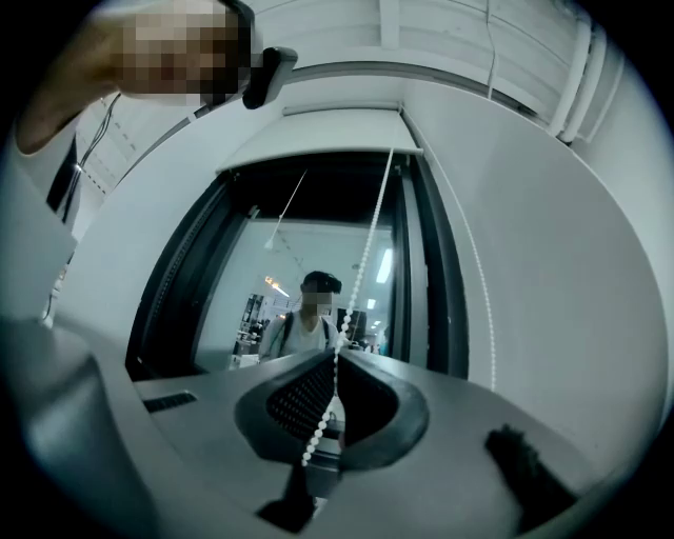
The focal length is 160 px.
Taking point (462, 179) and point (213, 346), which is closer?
point (462, 179)

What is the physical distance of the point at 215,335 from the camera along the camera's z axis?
1.563ft

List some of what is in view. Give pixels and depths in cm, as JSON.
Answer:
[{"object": "covering", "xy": [316, 132], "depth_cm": 51.9}]

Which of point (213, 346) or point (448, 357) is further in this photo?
point (213, 346)

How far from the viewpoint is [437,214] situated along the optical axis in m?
0.288

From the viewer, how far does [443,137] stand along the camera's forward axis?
272 mm

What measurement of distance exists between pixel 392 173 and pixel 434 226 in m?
0.268

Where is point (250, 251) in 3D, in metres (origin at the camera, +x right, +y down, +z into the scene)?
(-0.371, -0.079, 0.611)

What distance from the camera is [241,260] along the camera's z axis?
1.942 feet

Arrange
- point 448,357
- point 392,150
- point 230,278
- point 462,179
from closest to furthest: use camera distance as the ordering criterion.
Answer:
point 448,357
point 462,179
point 392,150
point 230,278

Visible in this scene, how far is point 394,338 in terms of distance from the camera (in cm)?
30.2

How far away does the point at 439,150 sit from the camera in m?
0.305

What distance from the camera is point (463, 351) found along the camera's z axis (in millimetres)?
174

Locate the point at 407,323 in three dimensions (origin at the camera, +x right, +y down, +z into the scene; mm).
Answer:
(118, 93, 254)

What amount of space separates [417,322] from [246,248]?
0.665m

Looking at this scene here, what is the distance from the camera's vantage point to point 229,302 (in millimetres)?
523

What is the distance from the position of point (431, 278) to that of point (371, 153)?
0.429m

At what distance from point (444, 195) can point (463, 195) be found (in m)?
0.080
